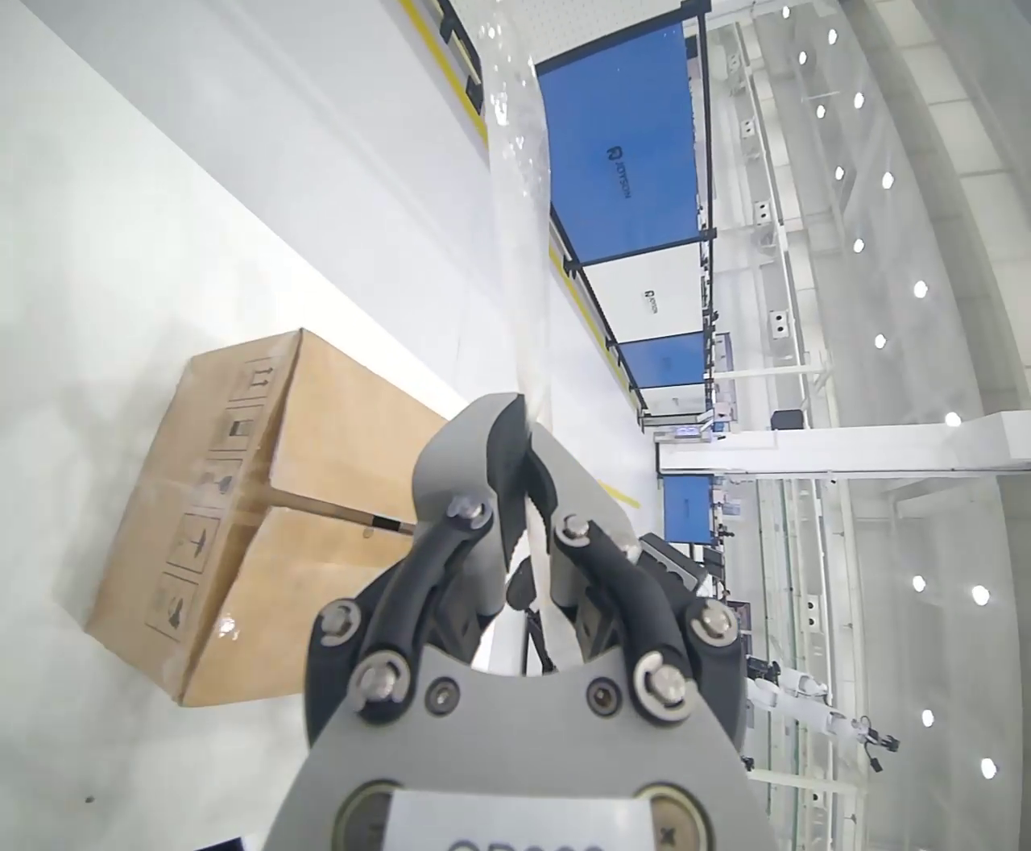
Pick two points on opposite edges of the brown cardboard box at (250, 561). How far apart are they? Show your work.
True size ≈ 23.6 cm
Endpoints: (186, 705), (343, 355)
Size in pixels = √((343 − 186)² + (705 − 355)²) = 384 px
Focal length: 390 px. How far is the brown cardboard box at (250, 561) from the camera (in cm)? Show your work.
Depth = focal length × true size ÷ size in pixels = 390 × 23.6 ÷ 384 = 24.0 cm
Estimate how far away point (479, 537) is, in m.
0.087
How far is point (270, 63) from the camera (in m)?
0.988
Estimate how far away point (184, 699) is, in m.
0.193
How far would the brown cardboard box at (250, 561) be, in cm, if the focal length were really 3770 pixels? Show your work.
Depth = focal length × true size ÷ size in pixels = 3770 × 23.6 ÷ 384 = 231.7 cm
